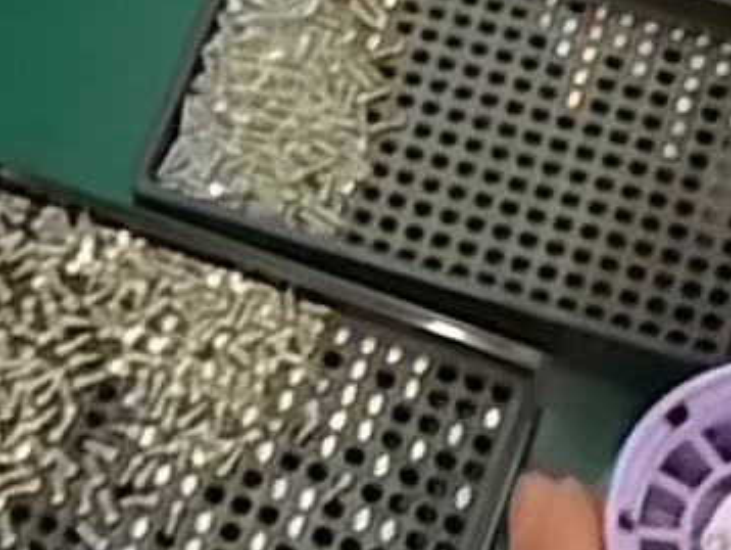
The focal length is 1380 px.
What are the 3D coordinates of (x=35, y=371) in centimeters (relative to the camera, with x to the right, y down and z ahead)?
(-7.1, 2.1, 29.3)

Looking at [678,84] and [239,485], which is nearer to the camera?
[239,485]

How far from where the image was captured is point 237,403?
11.43 inches

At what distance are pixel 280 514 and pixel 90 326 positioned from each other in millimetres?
58

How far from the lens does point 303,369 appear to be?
0.966 ft

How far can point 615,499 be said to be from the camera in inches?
9.63

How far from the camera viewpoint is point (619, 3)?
0.33 m

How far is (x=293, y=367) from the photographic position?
295 mm

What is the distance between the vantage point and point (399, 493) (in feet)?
0.94

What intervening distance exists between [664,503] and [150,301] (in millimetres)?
117

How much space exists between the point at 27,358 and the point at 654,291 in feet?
0.45

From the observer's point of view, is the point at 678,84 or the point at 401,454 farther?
the point at 678,84

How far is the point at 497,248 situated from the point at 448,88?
4.1cm

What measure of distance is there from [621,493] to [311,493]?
0.228ft

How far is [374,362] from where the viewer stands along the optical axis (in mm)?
296

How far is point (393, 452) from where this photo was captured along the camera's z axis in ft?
0.95

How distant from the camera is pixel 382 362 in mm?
296

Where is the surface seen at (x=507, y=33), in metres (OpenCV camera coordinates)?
(0.033, -0.056, 0.326)

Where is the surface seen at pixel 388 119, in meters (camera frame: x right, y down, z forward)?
(0.005, -0.035, 0.316)

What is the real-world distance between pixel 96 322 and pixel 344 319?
54 mm

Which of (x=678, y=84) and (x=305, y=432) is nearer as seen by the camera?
(x=305, y=432)
